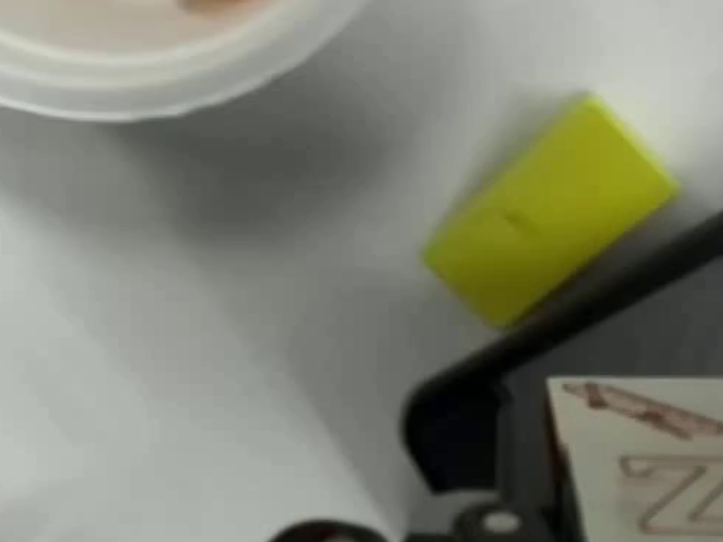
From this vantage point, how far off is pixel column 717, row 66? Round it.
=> about 26 cm
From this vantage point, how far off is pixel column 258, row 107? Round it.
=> about 28 cm
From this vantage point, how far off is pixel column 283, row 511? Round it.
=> about 31 cm
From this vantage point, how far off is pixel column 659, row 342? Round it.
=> about 27 cm
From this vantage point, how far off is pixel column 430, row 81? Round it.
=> about 27 cm
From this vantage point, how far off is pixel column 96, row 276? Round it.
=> about 30 cm
